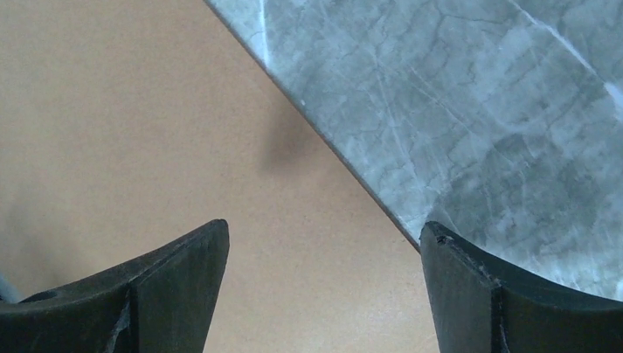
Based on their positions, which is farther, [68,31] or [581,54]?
[68,31]

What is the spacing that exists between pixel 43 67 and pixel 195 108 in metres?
0.106

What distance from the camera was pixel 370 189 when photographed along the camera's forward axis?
0.508 ft

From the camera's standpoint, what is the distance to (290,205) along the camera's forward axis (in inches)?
6.88

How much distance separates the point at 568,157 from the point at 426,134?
4.7cm

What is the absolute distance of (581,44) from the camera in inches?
4.31

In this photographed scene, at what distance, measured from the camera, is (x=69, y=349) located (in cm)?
6.4

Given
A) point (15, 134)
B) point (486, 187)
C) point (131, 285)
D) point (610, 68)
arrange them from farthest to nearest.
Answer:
point (15, 134)
point (486, 187)
point (610, 68)
point (131, 285)

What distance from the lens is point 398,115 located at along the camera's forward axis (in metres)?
0.141

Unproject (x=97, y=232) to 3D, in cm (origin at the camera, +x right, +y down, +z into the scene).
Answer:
(-13.4, 3.6, 24.7)

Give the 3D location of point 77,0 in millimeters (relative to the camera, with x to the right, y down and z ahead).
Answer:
(-114, -86, 194)

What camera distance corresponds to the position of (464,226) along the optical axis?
14.2 centimetres

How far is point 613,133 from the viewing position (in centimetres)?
11.2

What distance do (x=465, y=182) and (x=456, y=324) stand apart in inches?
2.19

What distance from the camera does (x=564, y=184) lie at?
4.82 inches

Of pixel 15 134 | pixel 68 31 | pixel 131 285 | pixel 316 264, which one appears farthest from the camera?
pixel 15 134

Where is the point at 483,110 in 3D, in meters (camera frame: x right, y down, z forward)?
(0.060, -0.023, 0.127)

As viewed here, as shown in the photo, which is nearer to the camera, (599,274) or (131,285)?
(131,285)

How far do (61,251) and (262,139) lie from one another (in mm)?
195

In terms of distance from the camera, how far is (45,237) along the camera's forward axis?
0.905 feet

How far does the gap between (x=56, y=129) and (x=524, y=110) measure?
24.8 centimetres

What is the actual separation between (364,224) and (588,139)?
0.285 ft
